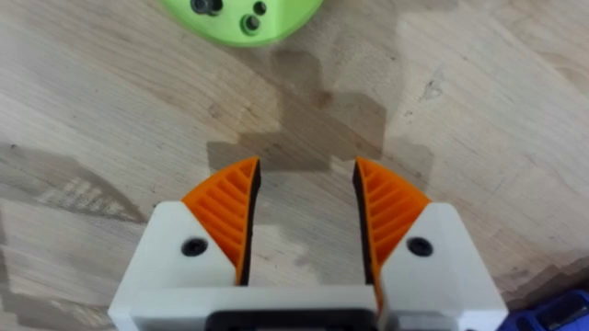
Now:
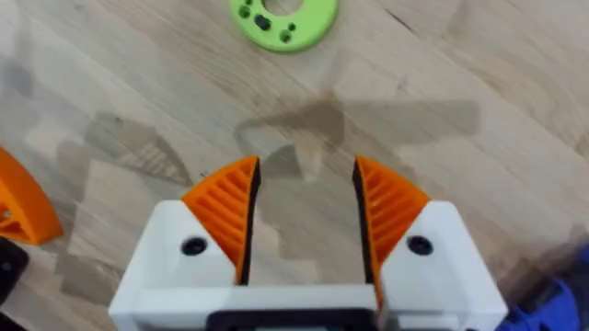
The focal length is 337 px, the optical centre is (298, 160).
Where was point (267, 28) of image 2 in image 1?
[219, 9]
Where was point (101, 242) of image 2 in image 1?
[51, 280]
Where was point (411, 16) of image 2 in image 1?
out of view
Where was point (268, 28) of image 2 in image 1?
[220, 9]
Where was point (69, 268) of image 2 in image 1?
[21, 306]
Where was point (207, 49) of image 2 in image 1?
[121, 36]
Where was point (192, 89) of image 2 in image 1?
[114, 100]
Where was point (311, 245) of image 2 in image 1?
[306, 269]
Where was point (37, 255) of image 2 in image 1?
out of view
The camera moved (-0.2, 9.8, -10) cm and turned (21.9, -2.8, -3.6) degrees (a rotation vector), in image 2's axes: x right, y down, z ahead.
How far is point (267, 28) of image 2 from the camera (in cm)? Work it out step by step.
Same point in image 1: (219, 9)
Lens distortion: small
With the camera's turn undone = (219, 9) rotated by (-21.9, 2.8, 3.6) degrees = (247, 144)
Shift in y = 144 - 28 = 116 px
Pixels from centre = 144 - 160 = -16 px
Depth = (focal length * move down - pixels from centre * move ahead) / shift = (337 * 9.8 - (-16) * (-10)) / 116 = (3302.6 - 160) / 116 = 3142.6 / 116 = 27.1 cm
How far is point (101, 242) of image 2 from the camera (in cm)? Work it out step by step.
Same point in image 1: (51, 280)
Lens distortion: small
With the camera's turn undone = (51, 280) rotated by (-21.9, 2.8, 3.6) degrees = (9, 428)
Shift in y = 428 - 242 = 186 px
Pixels from centre = 428 - 160 = 268 px
Depth = (focal length * move down - pixels from centre * move ahead) / shift = (337 * 9.8 - 268 * (-10)) / 186 = (3302.6 - (-2680)) / 186 = 5982.6 / 186 = 32.2 cm
